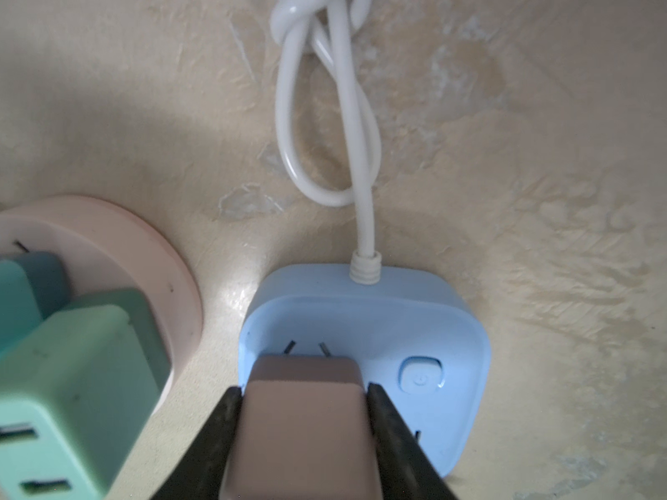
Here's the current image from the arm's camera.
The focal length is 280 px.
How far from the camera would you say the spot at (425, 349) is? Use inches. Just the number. 4.3
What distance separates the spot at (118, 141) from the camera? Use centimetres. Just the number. 10.4
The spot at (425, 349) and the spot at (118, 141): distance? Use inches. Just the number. 5.6
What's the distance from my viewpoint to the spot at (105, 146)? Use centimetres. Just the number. 10.4
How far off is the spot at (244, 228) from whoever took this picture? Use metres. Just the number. 0.119
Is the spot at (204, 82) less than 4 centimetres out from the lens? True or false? False.
